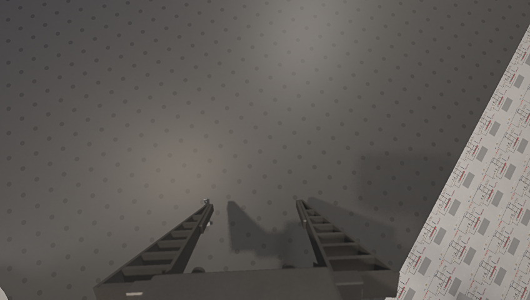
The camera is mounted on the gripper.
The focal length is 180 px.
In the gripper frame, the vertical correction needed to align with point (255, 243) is 4.5 cm down.
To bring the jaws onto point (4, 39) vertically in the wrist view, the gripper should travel 14.6 cm up.
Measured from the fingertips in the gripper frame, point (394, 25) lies 15.3 cm right, 16.5 cm up and 9.3 cm forward.
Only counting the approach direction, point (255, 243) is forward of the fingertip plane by 1.1 cm.
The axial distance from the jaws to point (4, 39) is 8.1 cm.
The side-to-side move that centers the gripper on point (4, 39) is 26.2 cm left.
